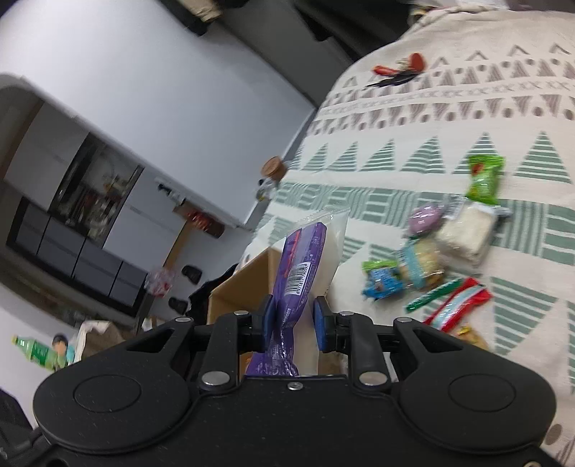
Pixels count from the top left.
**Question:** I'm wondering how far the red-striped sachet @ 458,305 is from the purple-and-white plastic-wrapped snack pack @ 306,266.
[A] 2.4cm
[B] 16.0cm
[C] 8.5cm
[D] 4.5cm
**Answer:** B

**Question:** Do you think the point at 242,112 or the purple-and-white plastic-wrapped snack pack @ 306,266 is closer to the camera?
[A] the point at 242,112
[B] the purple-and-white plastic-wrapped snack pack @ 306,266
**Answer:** B

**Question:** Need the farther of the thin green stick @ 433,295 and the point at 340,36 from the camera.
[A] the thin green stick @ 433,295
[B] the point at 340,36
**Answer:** B

